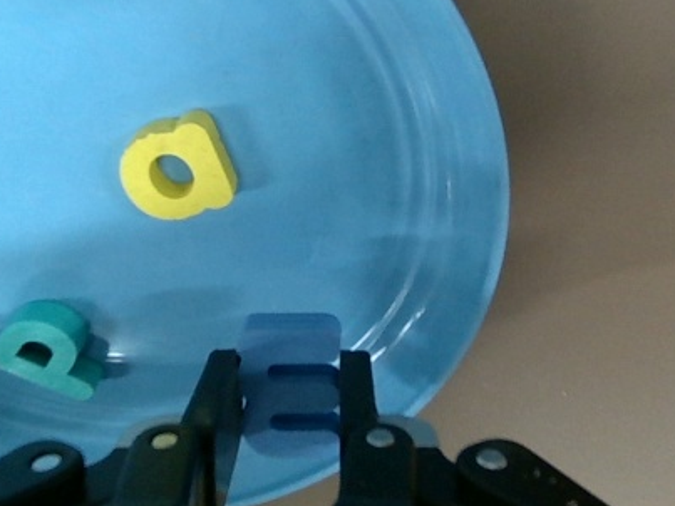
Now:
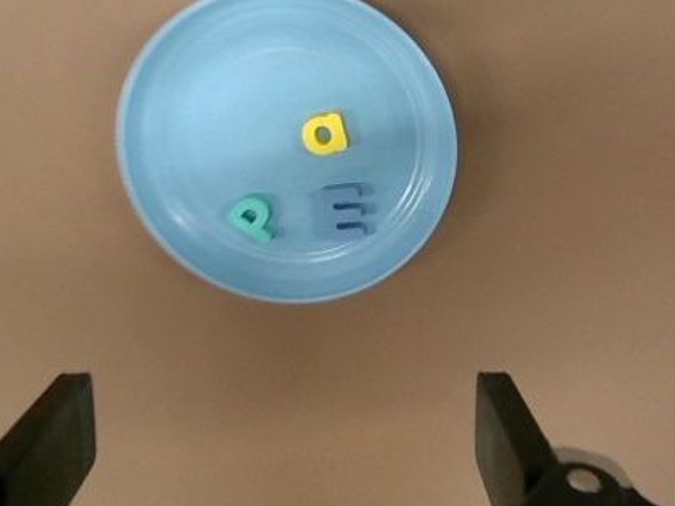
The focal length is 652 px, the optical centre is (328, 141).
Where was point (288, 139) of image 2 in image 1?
[96, 186]
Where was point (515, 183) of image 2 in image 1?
[616, 242]
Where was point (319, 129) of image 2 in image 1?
[161, 162]
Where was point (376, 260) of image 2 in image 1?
hidden
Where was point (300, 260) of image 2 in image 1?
hidden
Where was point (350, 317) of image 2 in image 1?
[281, 495]
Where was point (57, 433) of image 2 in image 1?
on the gripper
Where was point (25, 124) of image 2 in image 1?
out of view
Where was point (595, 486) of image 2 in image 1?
on the gripper
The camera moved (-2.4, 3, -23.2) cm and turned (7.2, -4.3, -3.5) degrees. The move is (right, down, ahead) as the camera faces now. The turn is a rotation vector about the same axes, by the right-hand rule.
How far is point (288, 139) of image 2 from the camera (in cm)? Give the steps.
In image 1: (96, 186)
Lens distortion: small
Without the rotation = (96, 186) rotated by (-7.2, 4.3, 3.5) degrees = (142, 255)
Parallax in x = 142 - 288 = -146 px
Pixels from centre = 142 - 328 = -186 px
Depth = (focal length × move right - pixels from centre × move ahead) / parallax = (652 × (-2.4) - (-186) × (-23.2)) / (-146) = (-1564.8 - 4315.2) / (-146) = -5880 / (-146) = 40.3 cm
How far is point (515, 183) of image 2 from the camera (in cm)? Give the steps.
In image 1: (616, 242)
Lens distortion: small
Without the rotation = (616, 242) rotated by (-7.2, 4.3, 3.5) degrees = (677, 354)
Parallax in y = 354 - 183 = 171 px
Pixels from centre = 354 - 141 = 213 px
Depth = (focal length × move down - pixels from centre × move ahead) / parallax = (652 × 3 - 213 × (-23.2)) / 171 = (1956 - (-4941.6)) / 171 = 6897.6 / 171 = 40.3 cm
